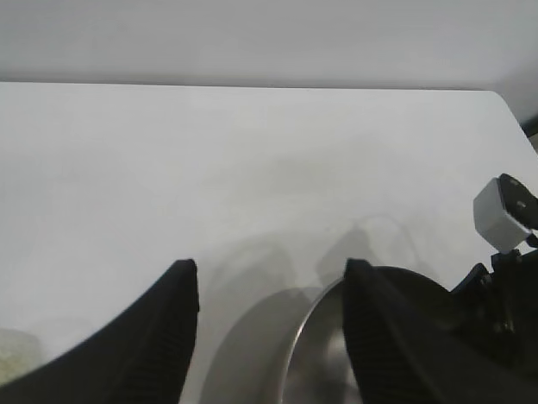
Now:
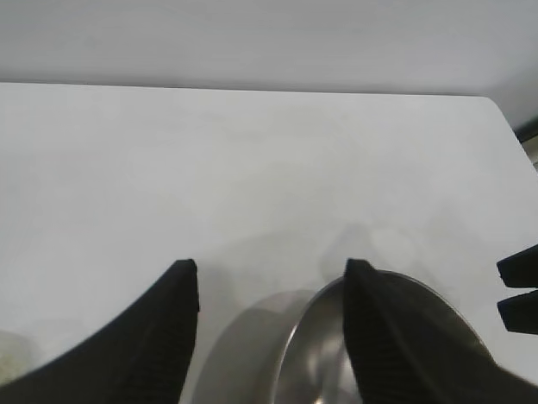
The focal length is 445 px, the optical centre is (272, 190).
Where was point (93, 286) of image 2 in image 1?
[100, 284]
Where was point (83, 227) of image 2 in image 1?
[89, 226]
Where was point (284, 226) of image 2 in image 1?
[290, 223]
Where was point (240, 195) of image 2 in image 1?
[246, 193]
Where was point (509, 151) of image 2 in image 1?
[516, 145]
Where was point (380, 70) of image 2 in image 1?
[385, 65]
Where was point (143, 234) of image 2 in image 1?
[149, 232]
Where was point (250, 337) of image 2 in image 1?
[257, 334]
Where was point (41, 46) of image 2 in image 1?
[45, 45]
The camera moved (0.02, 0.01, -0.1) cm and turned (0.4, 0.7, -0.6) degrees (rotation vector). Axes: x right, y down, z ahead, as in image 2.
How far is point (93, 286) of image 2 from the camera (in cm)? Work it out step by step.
In image 1: (100, 284)
Lens distortion: small
Without the rotation = (100, 284) rotated by (-0.4, -0.7, 0.6) degrees = (92, 286)
Disparity in x = 92 − 93 = -1 px, too small to triangulate
Estimated depth ≈ 30.6 cm
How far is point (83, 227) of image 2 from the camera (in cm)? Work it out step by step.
In image 1: (89, 226)
Lens distortion: small
Without the rotation = (89, 226) rotated by (-0.4, -0.7, 0.6) degrees = (82, 227)
Disparity in x = 82 − 83 = -1 px, too small to triangulate
Estimated depth ≈ 32.0 cm
